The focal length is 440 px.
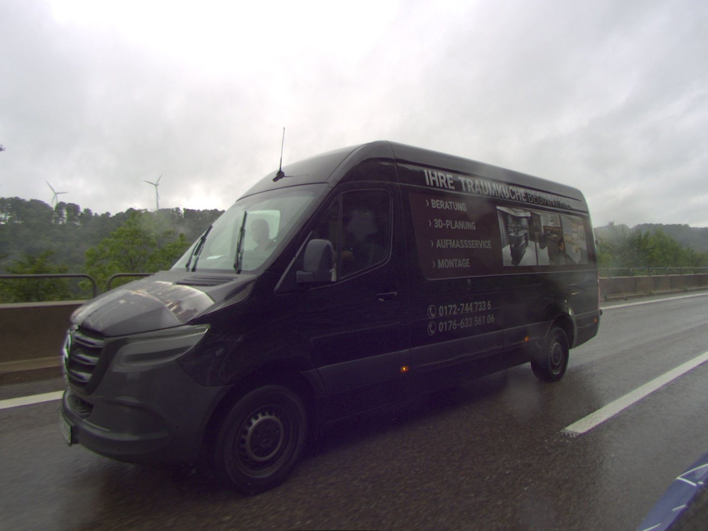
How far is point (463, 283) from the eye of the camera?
4272 mm

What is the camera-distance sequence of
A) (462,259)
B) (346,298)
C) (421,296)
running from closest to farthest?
(346,298), (421,296), (462,259)

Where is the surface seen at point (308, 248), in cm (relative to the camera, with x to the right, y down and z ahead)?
(-49, -17, 471)

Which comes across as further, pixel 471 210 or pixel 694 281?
pixel 694 281

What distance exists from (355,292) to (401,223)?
1064 millimetres

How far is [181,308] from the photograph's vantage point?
2.99 m

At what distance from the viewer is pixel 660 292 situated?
20.8 metres

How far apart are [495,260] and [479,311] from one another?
66 cm

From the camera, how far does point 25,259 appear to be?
1237cm

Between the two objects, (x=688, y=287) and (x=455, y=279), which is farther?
(x=688, y=287)

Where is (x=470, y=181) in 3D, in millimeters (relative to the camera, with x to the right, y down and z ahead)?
(1206, -837, 4587)

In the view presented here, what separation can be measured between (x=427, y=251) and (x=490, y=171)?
155cm

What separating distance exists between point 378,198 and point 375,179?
0.33 m

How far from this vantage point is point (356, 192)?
3.49 metres

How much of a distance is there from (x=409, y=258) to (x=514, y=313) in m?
1.71

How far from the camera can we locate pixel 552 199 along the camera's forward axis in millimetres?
5865

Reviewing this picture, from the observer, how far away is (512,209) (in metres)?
5.09

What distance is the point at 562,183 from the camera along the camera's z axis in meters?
5.96

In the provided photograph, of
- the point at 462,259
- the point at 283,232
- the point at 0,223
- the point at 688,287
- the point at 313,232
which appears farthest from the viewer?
the point at 688,287

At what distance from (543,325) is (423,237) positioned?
7.59ft

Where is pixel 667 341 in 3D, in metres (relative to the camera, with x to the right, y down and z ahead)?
(5.78, 1.36, 8.35)

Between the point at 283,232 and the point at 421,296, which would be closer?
the point at 421,296

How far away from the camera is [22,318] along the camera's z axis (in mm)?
5680
